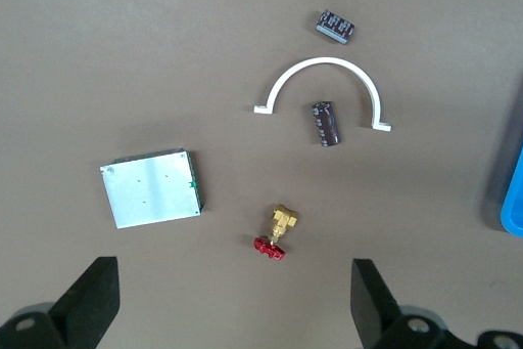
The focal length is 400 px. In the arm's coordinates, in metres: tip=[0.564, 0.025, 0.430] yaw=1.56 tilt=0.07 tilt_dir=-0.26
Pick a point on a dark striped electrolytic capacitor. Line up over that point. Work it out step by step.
Dark striped electrolytic capacitor: at (325, 120)
Spot straight below the gripper: (257, 126)
Offset right in the picture ≈ 0.097 m
Offset up in the picture ≈ 0.011 m
Picture right, in the arm's axes = (cos(yaw), sin(yaw)) = (cos(1.56), sin(1.56)) = (0.011, 1.000)
Picture up, in the arm's axes = (-sin(yaw), cos(yaw)) = (-1.000, 0.011)
Move = offset right × picture right + offset up × picture up = 0.097 × (0.011, 1.000) + 0.011 × (-1.000, 0.011) = (-0.010, 0.097) m
New position = tip + move = (0.564, 0.025) + (-0.010, 0.097) = (0.554, 0.122) m
Length of the move = √((-0.010)² + 0.097²) = 0.098 m
Lined up before moving (within 0.02 m)? 0.098 ≥ 0.02, so no
